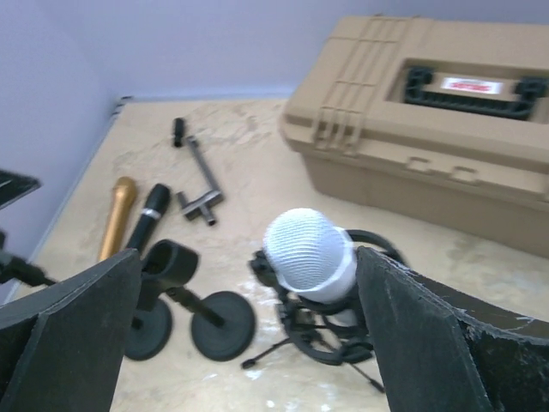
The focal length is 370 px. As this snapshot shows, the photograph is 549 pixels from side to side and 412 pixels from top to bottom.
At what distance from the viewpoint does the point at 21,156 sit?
2.574 feet

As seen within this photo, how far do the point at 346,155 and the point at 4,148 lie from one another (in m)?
0.715

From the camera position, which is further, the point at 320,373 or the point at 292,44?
the point at 292,44

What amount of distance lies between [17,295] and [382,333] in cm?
85.9

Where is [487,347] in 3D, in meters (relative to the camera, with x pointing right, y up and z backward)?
(0.039, -0.026, -0.070)

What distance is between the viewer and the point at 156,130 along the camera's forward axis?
887mm

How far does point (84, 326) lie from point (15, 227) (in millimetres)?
866

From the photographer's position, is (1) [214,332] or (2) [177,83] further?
(2) [177,83]

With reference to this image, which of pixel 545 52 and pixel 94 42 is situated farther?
pixel 94 42

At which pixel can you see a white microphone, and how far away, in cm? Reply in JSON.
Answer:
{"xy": [310, 253], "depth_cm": 21.8}

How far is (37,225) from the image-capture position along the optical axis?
83.2cm

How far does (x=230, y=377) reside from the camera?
1.796 feet

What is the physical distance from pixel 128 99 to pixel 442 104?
32.92 inches

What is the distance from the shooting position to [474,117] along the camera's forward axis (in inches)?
16.57

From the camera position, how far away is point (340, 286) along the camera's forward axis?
0.228m

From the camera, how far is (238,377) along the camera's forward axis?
21.47 inches

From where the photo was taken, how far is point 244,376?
1.783ft

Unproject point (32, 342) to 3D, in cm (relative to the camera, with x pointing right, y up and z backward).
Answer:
(-5.2, -2.9, -7.6)

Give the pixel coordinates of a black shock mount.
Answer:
(324, 340)
